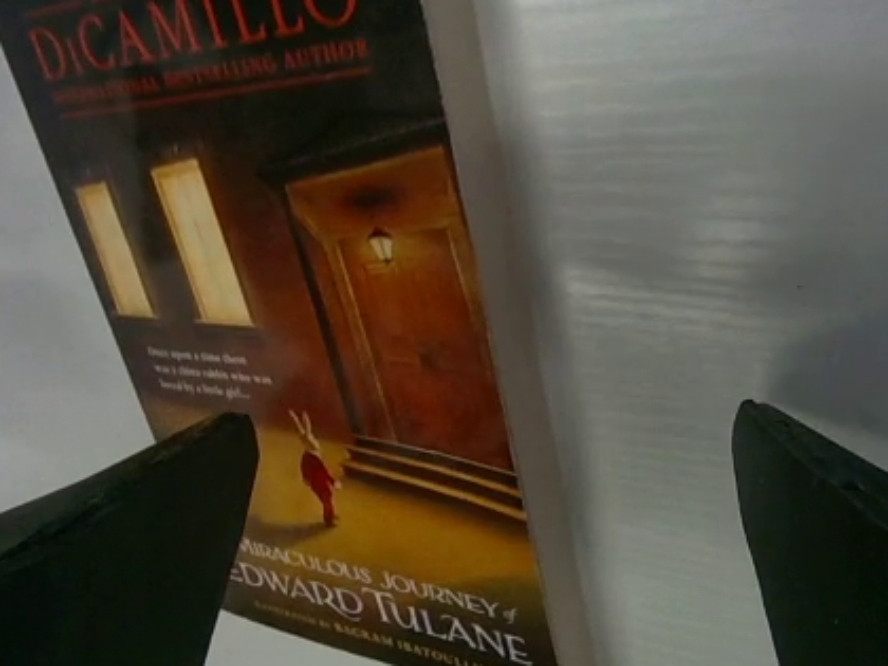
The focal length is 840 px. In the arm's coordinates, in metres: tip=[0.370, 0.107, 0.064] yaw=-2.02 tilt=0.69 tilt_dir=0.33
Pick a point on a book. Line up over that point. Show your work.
Book: at (265, 269)
Where the gripper would land: (570, 359)
Offset right in the image ≈ -0.066 m
Offset up in the image ≈ 0.013 m
Image right, in the arm's axes = (cos(yaw), sin(yaw)) = (cos(-2.02), sin(-2.02)) = (-0.434, -0.901)
Image up, in the arm's axes = (-sin(yaw), cos(yaw)) = (0.901, -0.434)
Move = offset right × image right + offset up × image up = -0.066 × (-0.434, -0.901) + 0.013 × (0.901, -0.434) = (0.040, 0.054) m
New position = tip + move = (0.370, 0.107) + (0.040, 0.054) = (0.410, 0.161) m
Length of the move = √(0.040² + 0.054²) = 0.067 m
Lined up already (within 0.02 m)? 0.067 ≥ 0.02, so no
